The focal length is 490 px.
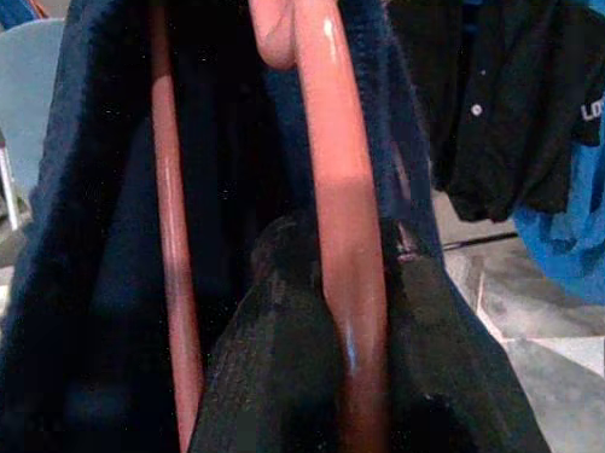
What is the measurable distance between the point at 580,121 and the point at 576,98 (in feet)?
0.16

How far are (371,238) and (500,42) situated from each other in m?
0.71

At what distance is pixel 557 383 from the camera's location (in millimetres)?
948

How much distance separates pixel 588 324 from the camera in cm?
102.8

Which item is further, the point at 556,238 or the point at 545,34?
the point at 556,238

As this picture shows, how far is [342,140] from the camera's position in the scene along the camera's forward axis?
2.63 inches

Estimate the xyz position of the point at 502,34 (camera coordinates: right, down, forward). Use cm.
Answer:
(27.5, -26.4, 66.9)

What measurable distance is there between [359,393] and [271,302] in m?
0.02

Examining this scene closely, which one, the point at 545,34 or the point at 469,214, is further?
the point at 469,214

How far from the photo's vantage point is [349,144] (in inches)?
2.64

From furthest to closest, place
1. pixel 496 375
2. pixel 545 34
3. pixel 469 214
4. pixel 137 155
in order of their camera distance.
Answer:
pixel 469 214 > pixel 545 34 > pixel 137 155 > pixel 496 375

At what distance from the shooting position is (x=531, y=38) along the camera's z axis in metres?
0.65

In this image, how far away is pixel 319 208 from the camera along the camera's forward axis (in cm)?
6.8

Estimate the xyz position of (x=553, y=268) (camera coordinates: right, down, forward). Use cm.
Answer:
(45.8, 7.7, 90.5)

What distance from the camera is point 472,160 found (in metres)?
0.75

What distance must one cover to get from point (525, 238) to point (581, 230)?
11.6 centimetres

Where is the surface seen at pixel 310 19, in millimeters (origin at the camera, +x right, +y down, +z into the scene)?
(1, -30, 70)

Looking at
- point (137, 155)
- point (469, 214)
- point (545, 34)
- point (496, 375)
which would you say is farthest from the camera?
point (469, 214)

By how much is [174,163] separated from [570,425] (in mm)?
987

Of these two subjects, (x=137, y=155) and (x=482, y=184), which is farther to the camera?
(x=482, y=184)

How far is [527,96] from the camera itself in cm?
68.7

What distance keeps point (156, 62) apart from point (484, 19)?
2.221ft

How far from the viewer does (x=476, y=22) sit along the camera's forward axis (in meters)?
0.70
